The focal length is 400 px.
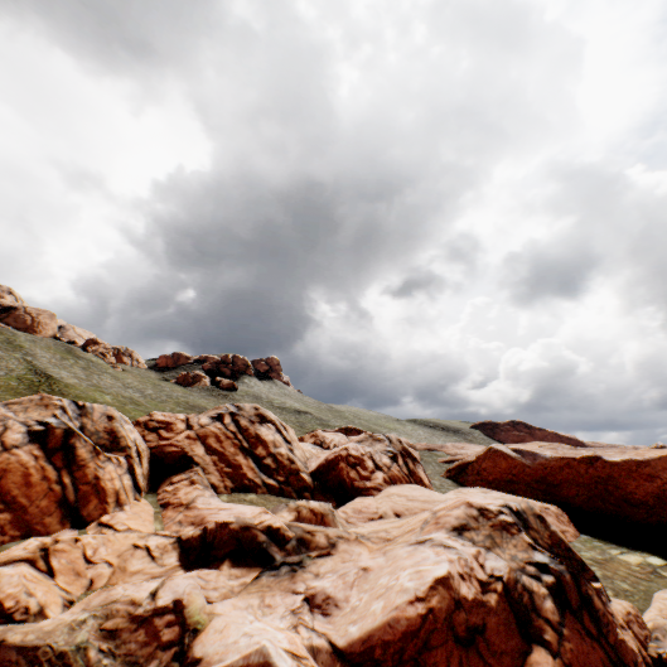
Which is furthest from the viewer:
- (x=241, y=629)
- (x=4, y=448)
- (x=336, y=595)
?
(x=4, y=448)

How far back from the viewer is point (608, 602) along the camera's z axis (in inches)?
713

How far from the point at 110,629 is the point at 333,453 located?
81.4 ft

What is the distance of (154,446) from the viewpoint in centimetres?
3346

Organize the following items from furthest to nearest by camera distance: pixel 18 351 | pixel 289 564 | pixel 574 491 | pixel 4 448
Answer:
1. pixel 18 351
2. pixel 574 491
3. pixel 4 448
4. pixel 289 564

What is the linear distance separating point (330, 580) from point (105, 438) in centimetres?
1873

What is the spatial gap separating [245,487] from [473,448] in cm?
5156

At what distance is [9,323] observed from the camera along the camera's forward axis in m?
73.0

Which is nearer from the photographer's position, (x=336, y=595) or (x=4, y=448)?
(x=336, y=595)

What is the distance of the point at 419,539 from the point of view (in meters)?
19.4

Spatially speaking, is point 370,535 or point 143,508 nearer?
point 370,535

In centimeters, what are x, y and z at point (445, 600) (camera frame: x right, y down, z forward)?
(378, 903, 1343)

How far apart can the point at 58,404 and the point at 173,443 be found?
975cm

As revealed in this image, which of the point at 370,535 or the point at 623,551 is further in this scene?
the point at 623,551

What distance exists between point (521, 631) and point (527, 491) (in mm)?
39261

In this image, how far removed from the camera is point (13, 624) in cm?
1451

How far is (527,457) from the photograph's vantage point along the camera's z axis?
48.7 m

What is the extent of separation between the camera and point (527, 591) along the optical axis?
1548cm

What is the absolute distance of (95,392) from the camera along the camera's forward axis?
53.1 metres

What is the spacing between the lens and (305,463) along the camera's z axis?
1578 inches

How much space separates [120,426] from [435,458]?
46831 millimetres

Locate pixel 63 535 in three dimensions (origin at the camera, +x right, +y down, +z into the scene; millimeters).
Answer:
(-14167, 10669, 21207)

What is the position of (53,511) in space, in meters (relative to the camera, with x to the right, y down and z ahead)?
(-15.15, 9.70, 21.88)
